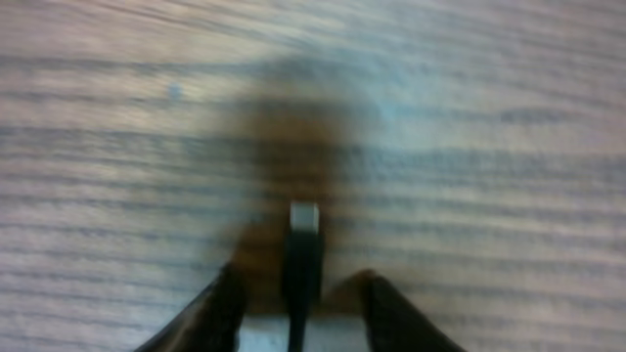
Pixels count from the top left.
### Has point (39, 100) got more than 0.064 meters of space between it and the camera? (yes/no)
yes

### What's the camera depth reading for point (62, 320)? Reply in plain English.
It's roughly 0.100 meters from the lens.

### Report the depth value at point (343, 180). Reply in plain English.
Somewhere near 0.097 meters.

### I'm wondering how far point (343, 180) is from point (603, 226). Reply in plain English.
Close to 0.083 meters.

